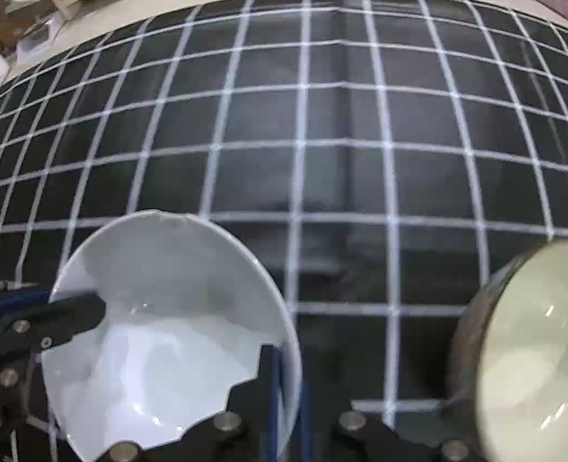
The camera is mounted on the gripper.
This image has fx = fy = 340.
**I want to know how far the point at (x=240, y=318) is from the camera.**
about 0.147 m

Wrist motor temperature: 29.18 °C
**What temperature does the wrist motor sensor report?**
The wrist motor sensor reports 29.18 °C.

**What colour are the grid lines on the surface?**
White

**Checking: how far is the white bowl at (x=164, y=313) from my camera right now?**
about 0.158 m

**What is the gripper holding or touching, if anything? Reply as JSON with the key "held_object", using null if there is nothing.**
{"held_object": "white bowl"}

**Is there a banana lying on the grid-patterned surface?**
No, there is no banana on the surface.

**How far into the scene is the point at (x=98, y=66), counting from the camera?**
about 0.278 m

